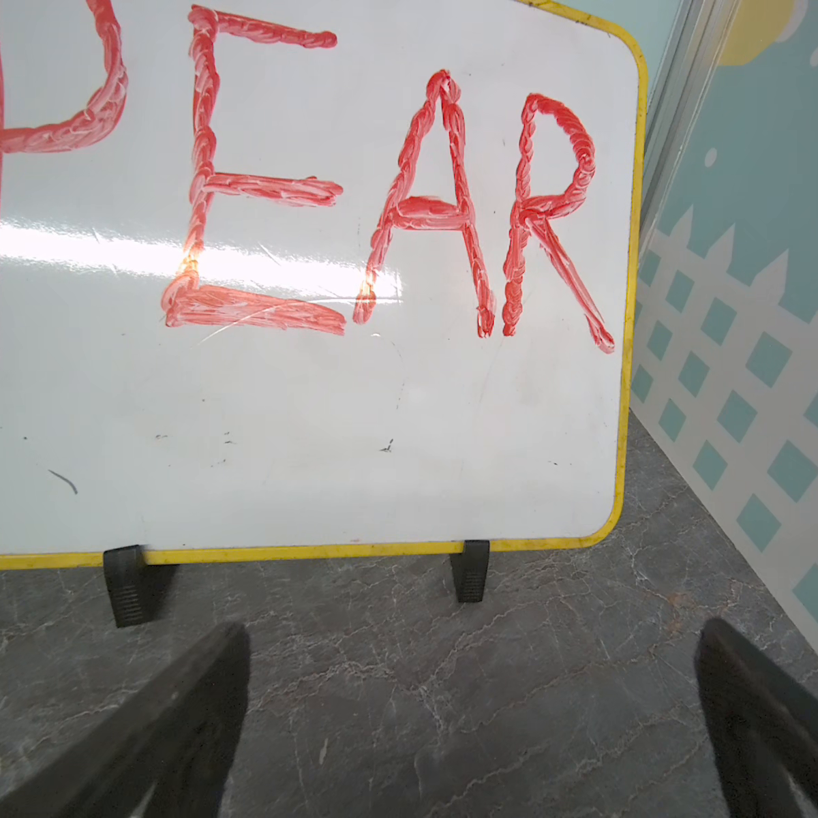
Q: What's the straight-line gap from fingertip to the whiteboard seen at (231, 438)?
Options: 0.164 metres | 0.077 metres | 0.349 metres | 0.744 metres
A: 0.164 metres
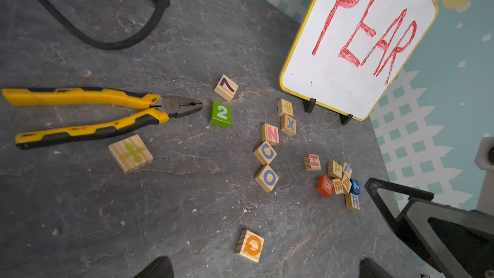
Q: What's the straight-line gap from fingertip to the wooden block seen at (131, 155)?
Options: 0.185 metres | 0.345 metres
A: 0.185 metres
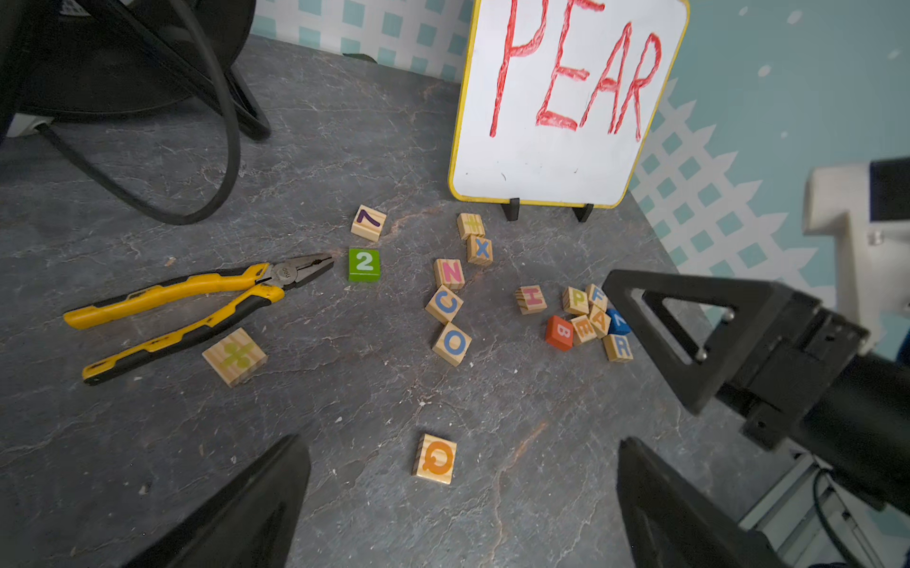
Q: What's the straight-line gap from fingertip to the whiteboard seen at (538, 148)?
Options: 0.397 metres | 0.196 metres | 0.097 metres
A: 0.397 metres
